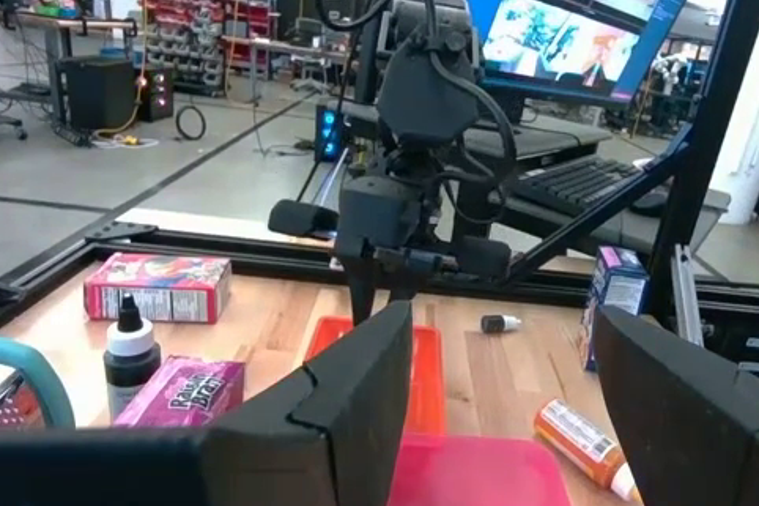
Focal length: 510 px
**Question:** Before approaching the orange tray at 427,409, how far must I move horizontally and vertically to be lined up (centimetres)?
**Answer:** left 3.7, down 23.1

**Question:** How far are the gripper fingertips from the bottle at 133,357 (centimetres)?
**Answer:** 33.5

**Question:** Estimate how much forward motion is left before the fingertips draw level with the orange tray. Answer in centimetres.
**Answer:** 26.1

